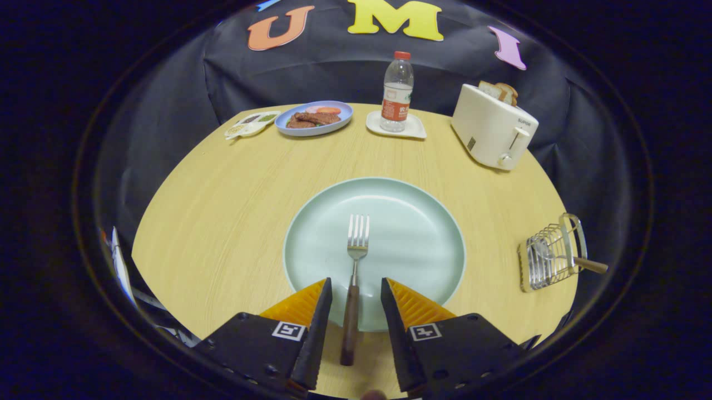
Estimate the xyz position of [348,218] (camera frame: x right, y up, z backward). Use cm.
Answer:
(-1.6, -2.1, -22.0)

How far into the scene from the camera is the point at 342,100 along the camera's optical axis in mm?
597

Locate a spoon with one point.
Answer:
(583, 263)

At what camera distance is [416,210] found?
22.9cm

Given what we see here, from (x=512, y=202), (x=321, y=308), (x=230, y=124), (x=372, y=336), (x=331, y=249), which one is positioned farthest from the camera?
(x=230, y=124)

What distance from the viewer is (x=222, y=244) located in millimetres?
191

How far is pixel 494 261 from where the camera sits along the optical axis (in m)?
0.18

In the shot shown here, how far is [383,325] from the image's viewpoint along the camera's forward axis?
0.427 ft

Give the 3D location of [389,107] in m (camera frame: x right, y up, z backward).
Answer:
(0.062, 0.240, -0.333)

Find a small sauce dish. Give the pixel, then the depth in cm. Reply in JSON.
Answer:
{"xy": [251, 124], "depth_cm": 40.1}

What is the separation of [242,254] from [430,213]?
253 millimetres

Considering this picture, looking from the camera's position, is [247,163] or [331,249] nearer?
[331,249]

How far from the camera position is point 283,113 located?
0.40 m

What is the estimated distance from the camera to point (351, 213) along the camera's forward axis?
225 millimetres

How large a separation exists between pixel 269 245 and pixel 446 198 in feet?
0.87

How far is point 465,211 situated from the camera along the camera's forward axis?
23.9 centimetres

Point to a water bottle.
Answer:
(397, 91)

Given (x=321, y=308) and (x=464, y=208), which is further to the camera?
(x=464, y=208)

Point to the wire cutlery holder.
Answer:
[547, 256]

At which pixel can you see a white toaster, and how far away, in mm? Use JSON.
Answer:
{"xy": [493, 128], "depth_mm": 241}

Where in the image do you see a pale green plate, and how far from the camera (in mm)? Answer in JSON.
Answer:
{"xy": [411, 223], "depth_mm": 218}

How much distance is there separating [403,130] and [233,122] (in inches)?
24.66

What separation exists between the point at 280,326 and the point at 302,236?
0.453 ft
